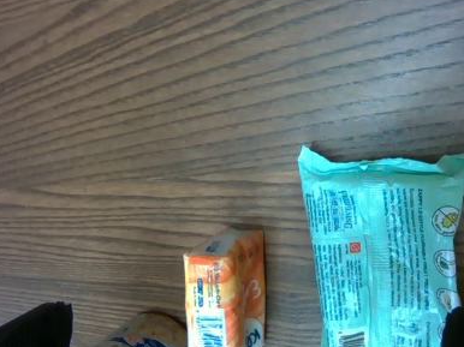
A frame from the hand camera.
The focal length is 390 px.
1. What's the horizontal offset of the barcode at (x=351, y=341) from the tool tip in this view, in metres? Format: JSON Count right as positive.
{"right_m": 0.047}
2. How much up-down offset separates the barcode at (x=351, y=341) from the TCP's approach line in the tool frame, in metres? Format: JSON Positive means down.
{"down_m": 0.084}
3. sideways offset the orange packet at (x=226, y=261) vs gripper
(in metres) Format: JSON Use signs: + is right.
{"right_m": -0.016}
